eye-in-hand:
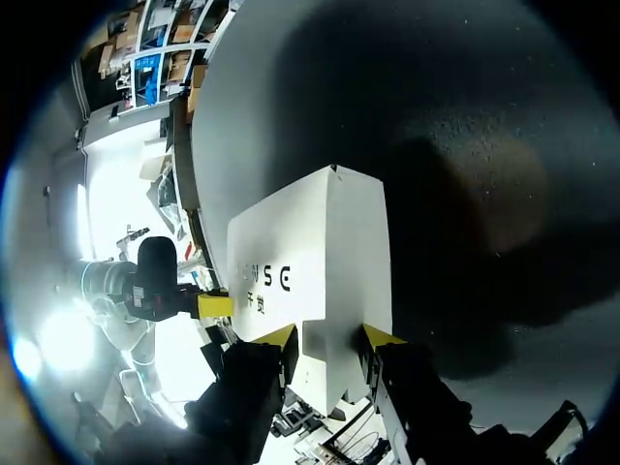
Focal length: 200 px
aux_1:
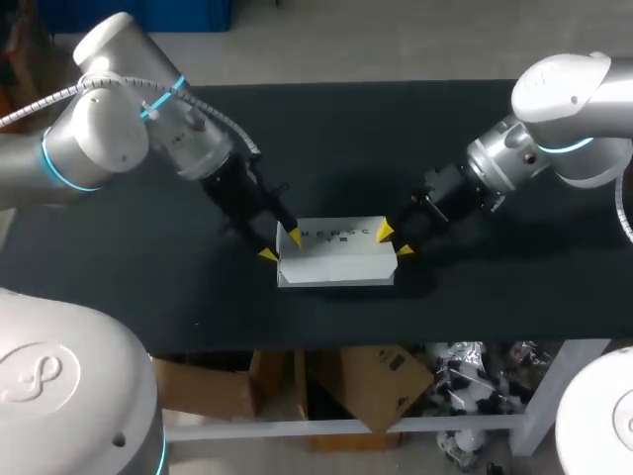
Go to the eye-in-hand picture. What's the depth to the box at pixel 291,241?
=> Estimated at 4.7 in.
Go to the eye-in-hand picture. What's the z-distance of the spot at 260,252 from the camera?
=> Around 6.2 in.
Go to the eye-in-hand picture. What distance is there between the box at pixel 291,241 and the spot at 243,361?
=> Approximately 2.9 in.
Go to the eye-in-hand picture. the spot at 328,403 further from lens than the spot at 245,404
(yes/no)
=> yes
